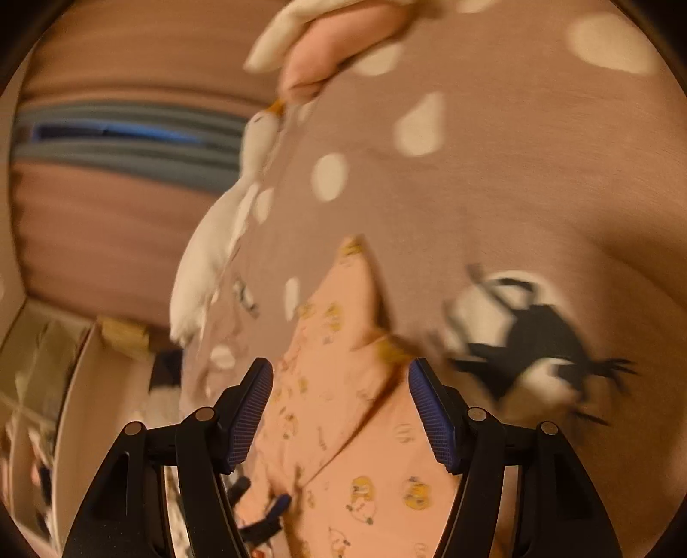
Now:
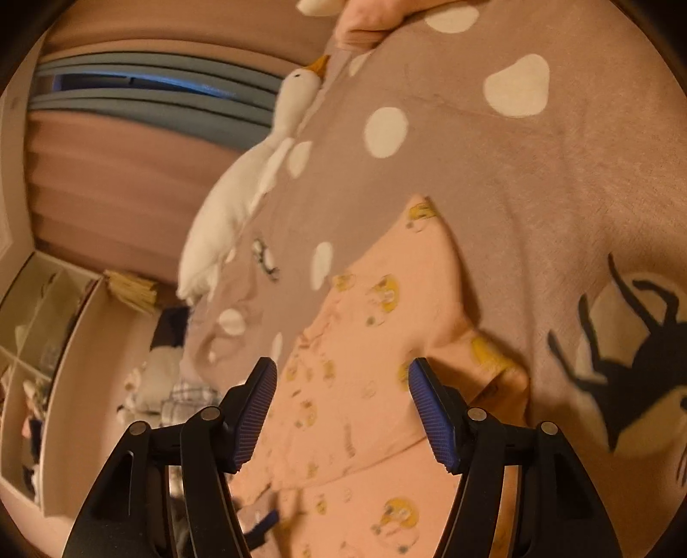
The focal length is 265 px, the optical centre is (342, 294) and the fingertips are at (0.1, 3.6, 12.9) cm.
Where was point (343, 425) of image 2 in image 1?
[316, 427]
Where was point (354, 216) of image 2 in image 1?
[311, 255]
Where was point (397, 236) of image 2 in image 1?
[337, 270]
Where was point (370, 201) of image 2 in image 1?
[321, 240]
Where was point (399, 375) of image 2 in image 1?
[345, 380]
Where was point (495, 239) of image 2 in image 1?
[401, 265]
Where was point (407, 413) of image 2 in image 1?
[354, 406]
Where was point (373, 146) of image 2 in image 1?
[320, 191]
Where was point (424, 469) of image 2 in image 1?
[372, 449]
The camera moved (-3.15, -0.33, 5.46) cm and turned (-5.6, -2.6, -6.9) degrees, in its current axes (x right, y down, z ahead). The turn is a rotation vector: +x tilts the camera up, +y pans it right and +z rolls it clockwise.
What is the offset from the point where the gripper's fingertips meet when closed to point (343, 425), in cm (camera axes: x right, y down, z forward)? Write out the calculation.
Match in image 1: (316, 427)
Lens distortion: too large to triangulate
Estimated depth ≈ 21.2 cm
Right of the camera ≈ 0.0 cm
Down from the camera ≈ 11.4 cm
Offset = (right, down, depth) − fingertips = (0.0, 11.4, 21.2) − (0.1, 3.6, 12.9) = (-0.1, 7.8, 8.3) cm
If I closed now, would that point be between the fingertips? no
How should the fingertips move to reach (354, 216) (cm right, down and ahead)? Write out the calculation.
Match in image 1: (311, 255)
Lens distortion: small
Without the rotation = (311, 255) rotated by (5.6, 2.6, 6.9) degrees = (329, 226)
Parallax in x = 329 − 354 = -25 px
Pixels from centre = 329 − 342 = -13 px
Depth = (focal length × move right − pixels from centre × move ahead) ÷ parallax = (265 × (-3.15) − (-13) × 5.46) ÷ (-25) = (-834.75 − (-70.98)) ÷ (-25) = -763.77 ÷ (-25) = 30.6 cm
Right of the camera ≈ 1.4 cm
Down from the camera ≈ -9.3 cm
Offset = (right, down, depth) − fingertips = (1.4, -9.3, 30.6) − (0.1, 3.6, 12.9) = (1.3, -12.9, 17.7) cm
If I closed now, would that point be between the fingertips? no
